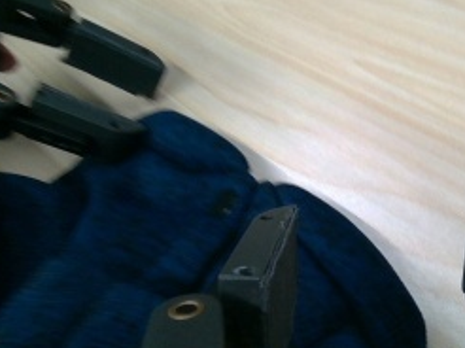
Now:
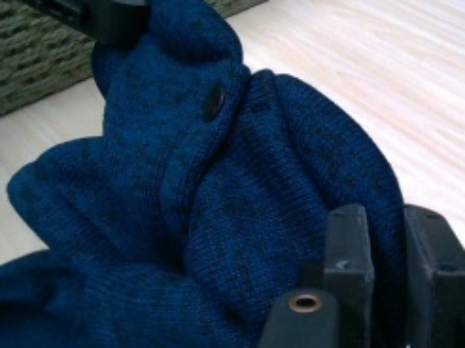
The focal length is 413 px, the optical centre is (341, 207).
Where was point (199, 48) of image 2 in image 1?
moved
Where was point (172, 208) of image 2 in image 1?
moved
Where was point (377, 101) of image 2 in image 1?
[274, 35]
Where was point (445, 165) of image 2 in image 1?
[366, 112]
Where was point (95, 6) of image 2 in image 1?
moved
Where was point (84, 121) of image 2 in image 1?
out of view
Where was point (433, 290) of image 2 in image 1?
on the gripper
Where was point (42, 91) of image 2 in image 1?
out of view
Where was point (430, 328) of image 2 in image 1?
on the gripper
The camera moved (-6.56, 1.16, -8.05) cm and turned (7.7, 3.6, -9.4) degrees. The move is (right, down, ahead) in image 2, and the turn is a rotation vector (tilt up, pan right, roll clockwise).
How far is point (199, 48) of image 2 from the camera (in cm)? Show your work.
Match in image 1: it moved, so can't triangulate
Depth by eye: about 12.9 cm
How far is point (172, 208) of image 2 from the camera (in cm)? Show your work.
Match in image 1: it moved, so can't triangulate
Depth by eye: about 10.6 cm
